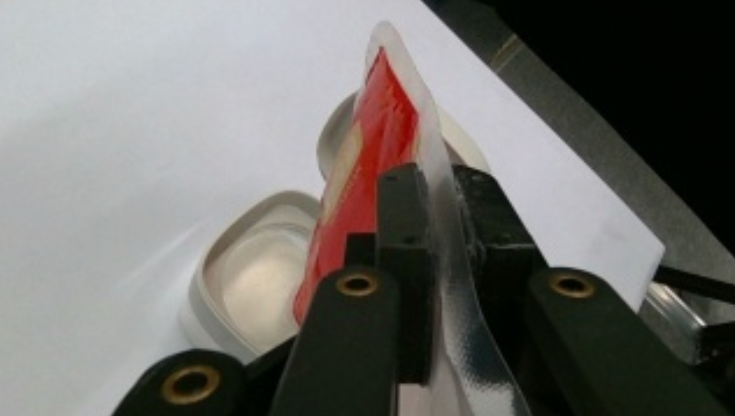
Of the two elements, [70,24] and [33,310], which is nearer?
[33,310]

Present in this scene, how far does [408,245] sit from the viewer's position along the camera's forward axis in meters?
0.08

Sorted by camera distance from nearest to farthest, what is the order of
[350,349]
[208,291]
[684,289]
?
[350,349] < [208,291] < [684,289]

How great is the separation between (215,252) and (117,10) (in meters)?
0.23

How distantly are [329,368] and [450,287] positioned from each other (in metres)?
0.03

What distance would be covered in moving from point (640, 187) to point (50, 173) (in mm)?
1400

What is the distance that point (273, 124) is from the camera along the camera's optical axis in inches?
14.55

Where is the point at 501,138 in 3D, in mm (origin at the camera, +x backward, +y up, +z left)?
(-449, 63, -120)

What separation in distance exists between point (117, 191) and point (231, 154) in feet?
0.25

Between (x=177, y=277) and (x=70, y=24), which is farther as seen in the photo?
(x=70, y=24)

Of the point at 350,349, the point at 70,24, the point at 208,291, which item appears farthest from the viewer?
the point at 70,24

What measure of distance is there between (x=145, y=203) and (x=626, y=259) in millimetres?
405

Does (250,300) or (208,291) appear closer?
(208,291)

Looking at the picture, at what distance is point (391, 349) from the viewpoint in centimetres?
6.3

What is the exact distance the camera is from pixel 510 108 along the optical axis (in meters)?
0.47

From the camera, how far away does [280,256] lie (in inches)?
13.23

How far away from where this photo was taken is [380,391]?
0.185 ft

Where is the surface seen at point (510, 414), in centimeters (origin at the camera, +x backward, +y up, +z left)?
(-6.9, -2.9, -2.0)

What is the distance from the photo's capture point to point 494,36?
123.3 cm

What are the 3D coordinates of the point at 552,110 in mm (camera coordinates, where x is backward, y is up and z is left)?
(-1305, 257, -486)

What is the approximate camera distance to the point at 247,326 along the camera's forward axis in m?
0.31

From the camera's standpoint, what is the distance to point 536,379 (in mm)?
72

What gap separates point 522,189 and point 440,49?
5.84 inches
